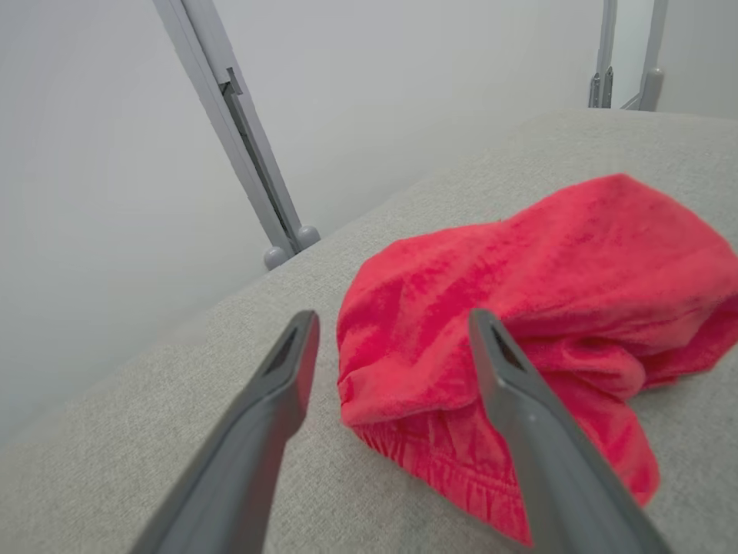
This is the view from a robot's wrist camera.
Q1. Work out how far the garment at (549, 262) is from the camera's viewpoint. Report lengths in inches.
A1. It's roughly 4.4 in from the lens.

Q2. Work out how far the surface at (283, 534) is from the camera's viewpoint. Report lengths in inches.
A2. It's roughly 6.6 in from the lens.

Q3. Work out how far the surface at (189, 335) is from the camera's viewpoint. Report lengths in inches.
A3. It's roughly 12.7 in from the lens.

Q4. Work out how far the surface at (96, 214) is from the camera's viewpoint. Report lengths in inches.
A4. It's roughly 19.5 in from the lens.

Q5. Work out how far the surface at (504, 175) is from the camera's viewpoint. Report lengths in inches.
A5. It's roughly 15.6 in from the lens.

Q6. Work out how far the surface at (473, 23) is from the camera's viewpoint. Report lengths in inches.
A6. It's roughly 28.7 in from the lens.

